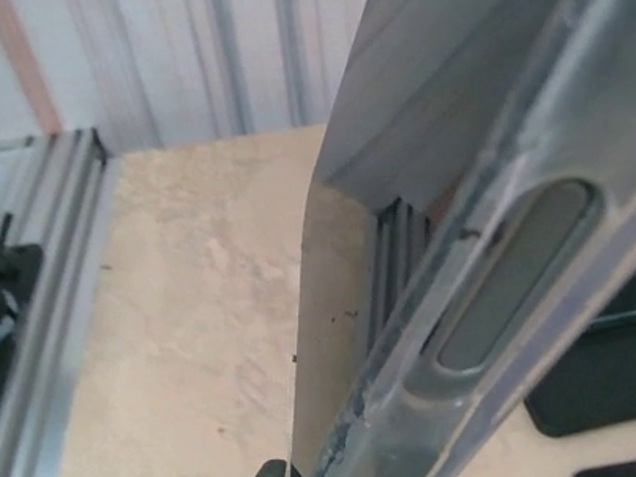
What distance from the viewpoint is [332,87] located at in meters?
0.756

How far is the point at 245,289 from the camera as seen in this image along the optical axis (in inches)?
20.58

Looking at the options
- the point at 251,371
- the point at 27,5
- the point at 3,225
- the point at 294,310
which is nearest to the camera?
the point at 251,371

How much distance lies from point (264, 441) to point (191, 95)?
0.468 metres

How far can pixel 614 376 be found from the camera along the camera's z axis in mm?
416

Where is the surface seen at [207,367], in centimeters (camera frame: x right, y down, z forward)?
(-8.3, 9.7, 46.4)

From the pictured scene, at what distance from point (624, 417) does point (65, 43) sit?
0.651m

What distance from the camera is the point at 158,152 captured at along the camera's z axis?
2.308 feet

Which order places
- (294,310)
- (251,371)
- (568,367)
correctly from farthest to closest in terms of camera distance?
(294,310) → (251,371) → (568,367)

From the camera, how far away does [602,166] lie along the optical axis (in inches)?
1.80

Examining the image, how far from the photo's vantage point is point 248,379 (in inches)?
17.75

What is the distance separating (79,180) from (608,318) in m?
0.537

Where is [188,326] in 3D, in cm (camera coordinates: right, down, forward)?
(-10.4, 7.1, 49.8)

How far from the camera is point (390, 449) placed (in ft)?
0.199

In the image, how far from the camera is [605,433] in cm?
38.9

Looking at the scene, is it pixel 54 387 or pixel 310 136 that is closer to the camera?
pixel 54 387

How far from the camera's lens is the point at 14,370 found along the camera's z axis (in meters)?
0.481

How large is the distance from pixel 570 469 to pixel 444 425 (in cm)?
36.8

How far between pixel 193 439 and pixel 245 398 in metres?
0.046

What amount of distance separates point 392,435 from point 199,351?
0.435m

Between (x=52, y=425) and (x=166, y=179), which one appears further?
(x=166, y=179)

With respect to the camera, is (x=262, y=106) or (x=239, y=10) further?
(x=262, y=106)

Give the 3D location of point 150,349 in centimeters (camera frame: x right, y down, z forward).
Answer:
(-13.1, 8.8, 48.4)
